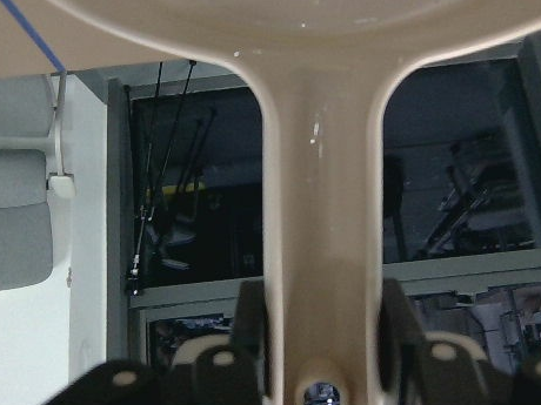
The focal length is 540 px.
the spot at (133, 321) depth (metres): 1.76
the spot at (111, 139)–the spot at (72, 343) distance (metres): 0.62
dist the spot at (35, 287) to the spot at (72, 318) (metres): 0.13
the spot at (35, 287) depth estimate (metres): 1.49
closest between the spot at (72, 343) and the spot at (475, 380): spot at (475, 380)
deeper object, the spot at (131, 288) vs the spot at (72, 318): spot at (131, 288)
